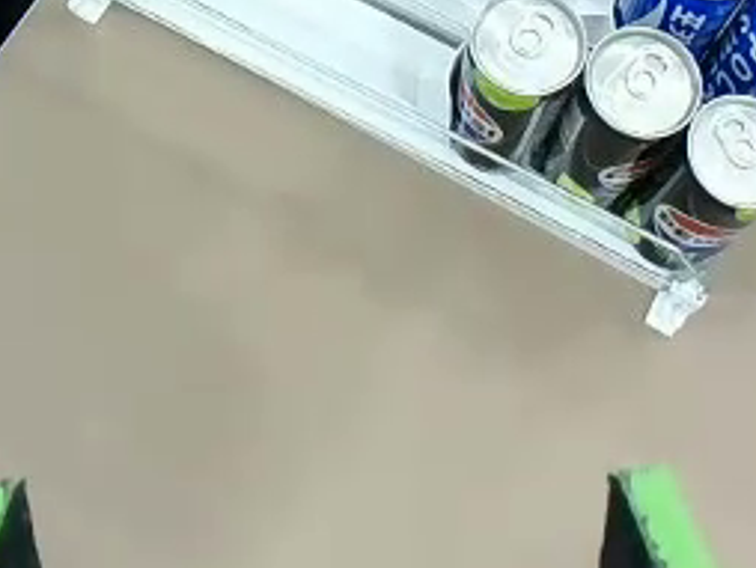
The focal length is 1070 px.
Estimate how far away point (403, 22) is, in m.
0.587
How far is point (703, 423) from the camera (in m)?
0.516
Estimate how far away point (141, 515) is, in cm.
50.7
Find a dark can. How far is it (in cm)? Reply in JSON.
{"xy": [638, 93], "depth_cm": 44.1}
